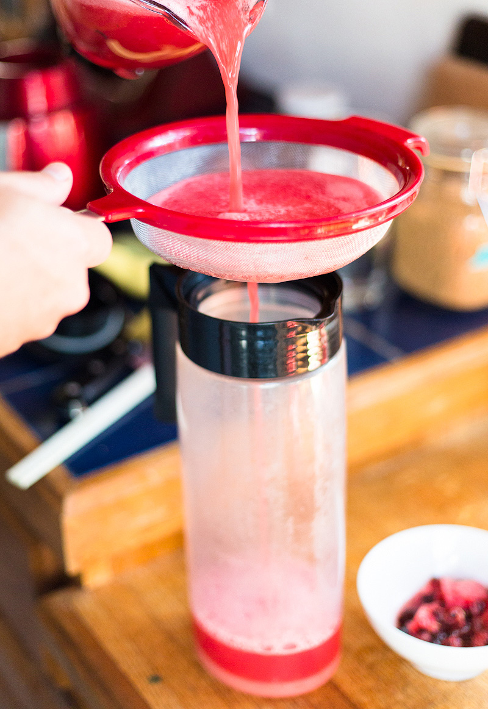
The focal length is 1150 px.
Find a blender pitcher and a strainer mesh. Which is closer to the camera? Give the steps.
Blender pitcher: at (261, 473), depth ≈ 72.8 cm
Strainer mesh: at (257, 252), depth ≈ 61.2 cm
Compare the depths: 61.2 < 72.8
Closer to the camera: strainer mesh
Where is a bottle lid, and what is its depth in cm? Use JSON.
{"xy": [266, 339], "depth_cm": 67.8}
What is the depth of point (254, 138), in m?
0.727
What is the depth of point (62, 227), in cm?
60.0
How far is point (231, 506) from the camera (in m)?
0.742
